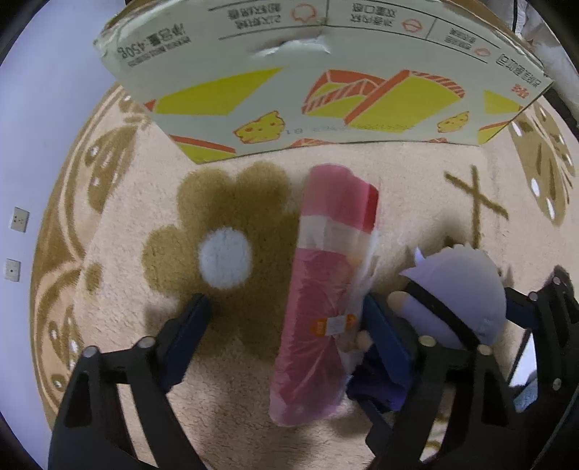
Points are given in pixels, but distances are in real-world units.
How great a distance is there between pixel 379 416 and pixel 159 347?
0.102 metres

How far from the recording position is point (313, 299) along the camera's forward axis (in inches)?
3.66

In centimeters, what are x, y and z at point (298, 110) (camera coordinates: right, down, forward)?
(0.6, -6.2, 9.8)

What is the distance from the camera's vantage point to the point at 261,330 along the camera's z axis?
4.49 inches

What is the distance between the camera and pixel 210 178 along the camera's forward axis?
135mm

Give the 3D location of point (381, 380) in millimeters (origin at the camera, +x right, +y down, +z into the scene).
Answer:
(44, 66, 80)

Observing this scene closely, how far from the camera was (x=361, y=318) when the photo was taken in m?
0.101

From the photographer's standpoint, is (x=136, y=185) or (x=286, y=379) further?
(x=136, y=185)

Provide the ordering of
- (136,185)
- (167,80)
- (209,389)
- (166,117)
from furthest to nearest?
(136,185) → (209,389) → (166,117) → (167,80)

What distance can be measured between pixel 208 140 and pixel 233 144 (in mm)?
15

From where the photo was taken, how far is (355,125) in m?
0.113

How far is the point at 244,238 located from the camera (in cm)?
12.6

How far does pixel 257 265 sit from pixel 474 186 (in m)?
0.170

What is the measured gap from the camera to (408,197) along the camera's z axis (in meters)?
0.125

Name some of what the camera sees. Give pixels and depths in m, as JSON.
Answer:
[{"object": "carpet", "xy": [224, 253], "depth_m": 0.125}, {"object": "large cardboard box", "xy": [325, 79], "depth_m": 0.077}, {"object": "lavender-haired plush doll", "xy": [460, 300], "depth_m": 0.076}, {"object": "pink plastic-wrapped roll", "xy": [325, 296], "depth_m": 0.094}]

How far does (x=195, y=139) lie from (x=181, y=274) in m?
0.079

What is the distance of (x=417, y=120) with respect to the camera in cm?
10.3

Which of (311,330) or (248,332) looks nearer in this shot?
(311,330)
